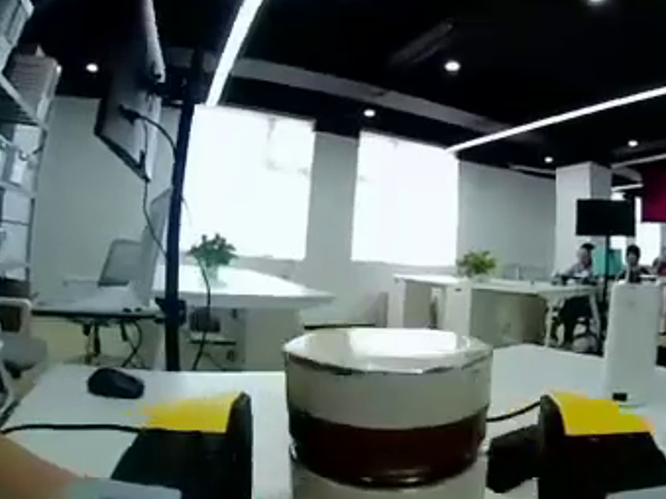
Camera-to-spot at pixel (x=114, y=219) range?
4.07 meters
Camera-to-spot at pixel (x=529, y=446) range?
0.37 meters
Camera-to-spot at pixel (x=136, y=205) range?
4.17 meters
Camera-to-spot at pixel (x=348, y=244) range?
5.22 meters
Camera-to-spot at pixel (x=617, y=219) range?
3.20 meters
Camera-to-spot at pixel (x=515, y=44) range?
3.13 meters
